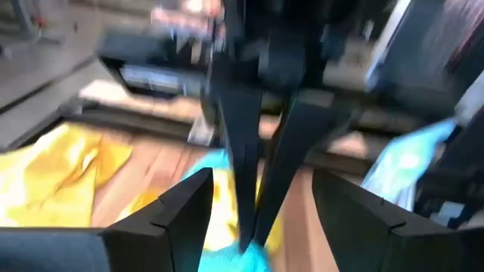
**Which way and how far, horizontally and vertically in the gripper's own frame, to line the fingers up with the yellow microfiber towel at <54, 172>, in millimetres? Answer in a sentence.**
Shift 324 millimeters to the left and 135 millimeters down.

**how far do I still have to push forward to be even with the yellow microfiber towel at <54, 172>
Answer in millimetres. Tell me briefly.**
Approximately 260 millimeters.

